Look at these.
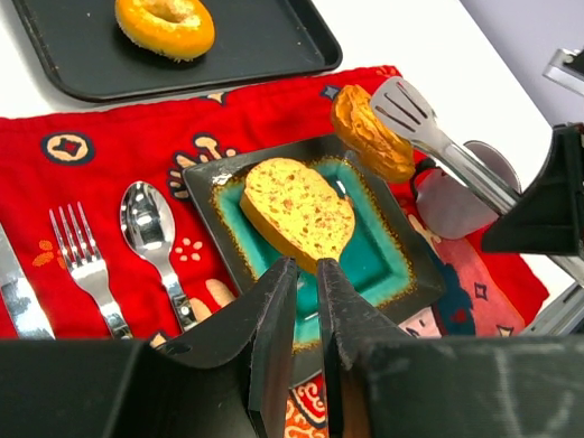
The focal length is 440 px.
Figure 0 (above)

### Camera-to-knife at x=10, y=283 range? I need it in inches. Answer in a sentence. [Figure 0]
From the look of it, the knife at x=10, y=283 is 12.2 in from the camera.

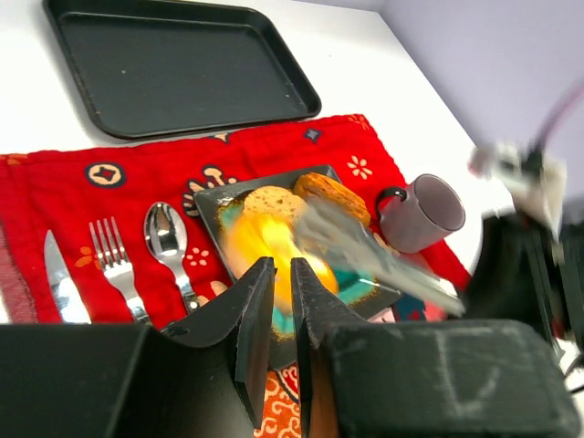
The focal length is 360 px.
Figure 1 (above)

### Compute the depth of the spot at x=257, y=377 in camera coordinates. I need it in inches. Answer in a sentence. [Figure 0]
Looking through the camera, the spot at x=257, y=377 is about 3.1 in away.

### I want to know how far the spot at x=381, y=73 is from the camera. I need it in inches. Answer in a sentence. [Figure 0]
The distance between the lens and the spot at x=381, y=73 is 22.8 in.

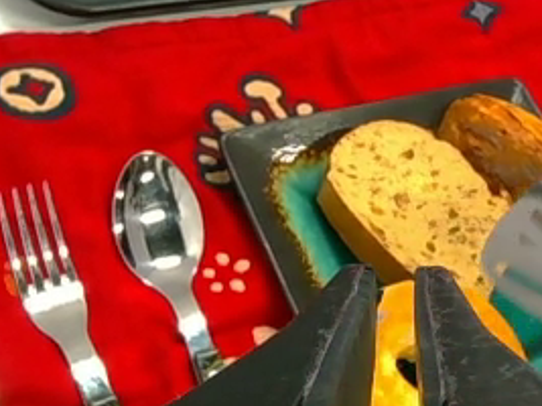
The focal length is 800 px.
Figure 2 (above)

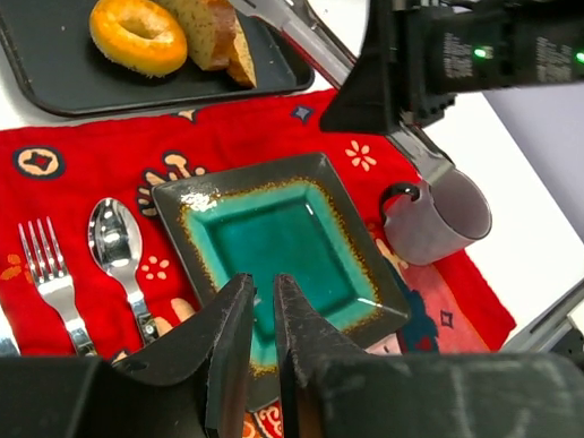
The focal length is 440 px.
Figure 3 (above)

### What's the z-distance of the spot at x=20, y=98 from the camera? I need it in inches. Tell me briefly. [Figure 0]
The spot at x=20, y=98 sits 15.1 in from the camera.

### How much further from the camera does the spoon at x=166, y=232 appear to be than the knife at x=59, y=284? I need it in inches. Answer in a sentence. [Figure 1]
How much farther the spoon at x=166, y=232 is than the knife at x=59, y=284 from the camera: 2.0 in.

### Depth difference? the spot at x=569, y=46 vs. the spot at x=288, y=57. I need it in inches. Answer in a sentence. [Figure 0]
Subtracting the depth of the spot at x=288, y=57 from that of the spot at x=569, y=46 gives 6.1 in.

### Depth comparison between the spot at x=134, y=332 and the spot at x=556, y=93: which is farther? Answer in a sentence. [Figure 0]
Between the spot at x=134, y=332 and the spot at x=556, y=93, the more distant from the lens is the spot at x=556, y=93.

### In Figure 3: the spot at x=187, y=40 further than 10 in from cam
yes

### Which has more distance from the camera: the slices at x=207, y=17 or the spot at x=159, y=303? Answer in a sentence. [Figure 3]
Between the spot at x=159, y=303 and the slices at x=207, y=17, the object deeper in the scene is the slices at x=207, y=17.

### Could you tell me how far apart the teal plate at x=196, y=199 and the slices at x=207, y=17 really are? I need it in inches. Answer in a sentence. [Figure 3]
Going straight from the teal plate at x=196, y=199 to the slices at x=207, y=17 covers 7.7 in.

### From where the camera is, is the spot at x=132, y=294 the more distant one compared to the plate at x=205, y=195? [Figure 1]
no

